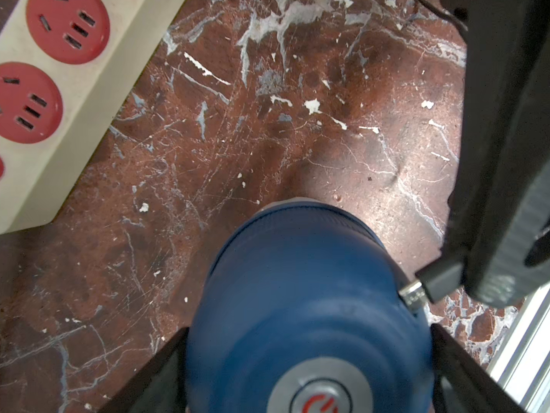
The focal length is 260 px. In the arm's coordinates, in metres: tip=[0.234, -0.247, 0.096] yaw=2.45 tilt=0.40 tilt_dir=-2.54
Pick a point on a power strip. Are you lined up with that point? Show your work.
Power strip: at (10, 174)
Where the gripper would land: (306, 339)
Error right in the image ≈ -0.146 m
Error up in the image ≈ 0.057 m
Image right, in the arm's axes = (cos(yaw), sin(yaw)) = (cos(2.45), sin(2.45)) = (-0.770, 0.638)
Image up, in the arm's axes = (-sin(yaw), cos(yaw)) = (-0.638, -0.770)
Move = error right · image right + error up · image up = -0.146 · (-0.770, 0.638) + 0.057 · (-0.638, -0.770) = (0.076, -0.137) m
Goal = tip + move = (0.234, -0.247) + (0.076, -0.137) = (0.310, -0.384) m
Distance to move = √(0.076² + (-0.137)²) = 0.157 m
Lined up (within 0.02 m)? 0.157 ≥ 0.02, so no
